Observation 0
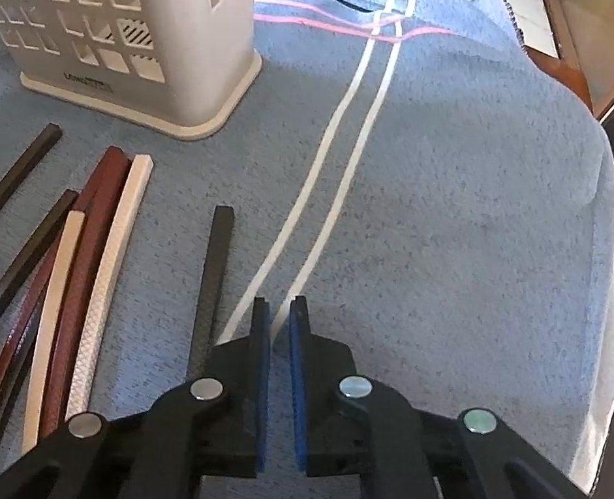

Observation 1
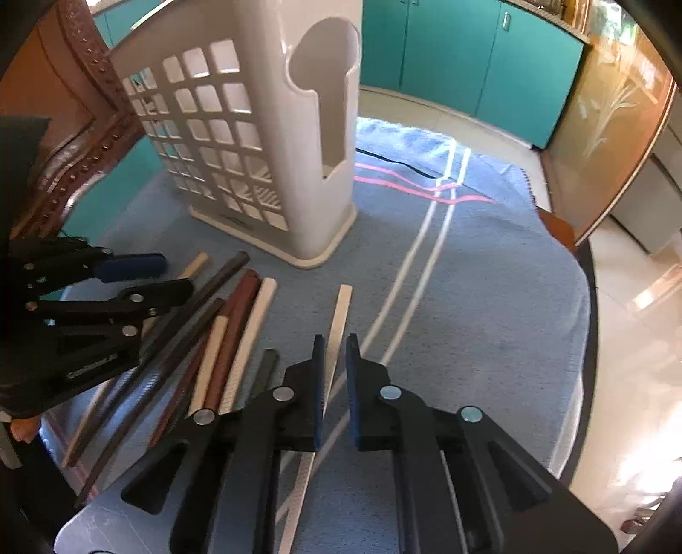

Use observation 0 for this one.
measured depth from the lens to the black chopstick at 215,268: 133 mm
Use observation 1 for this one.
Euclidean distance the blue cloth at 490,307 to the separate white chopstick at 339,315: 90 mm
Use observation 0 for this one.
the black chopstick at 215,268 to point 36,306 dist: 70 mm
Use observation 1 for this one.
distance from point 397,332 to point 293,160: 101 mm
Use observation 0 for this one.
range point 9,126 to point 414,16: 225 mm
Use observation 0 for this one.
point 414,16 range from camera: 189 mm
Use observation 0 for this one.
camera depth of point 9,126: 155 mm
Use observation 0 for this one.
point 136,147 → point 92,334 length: 82 mm
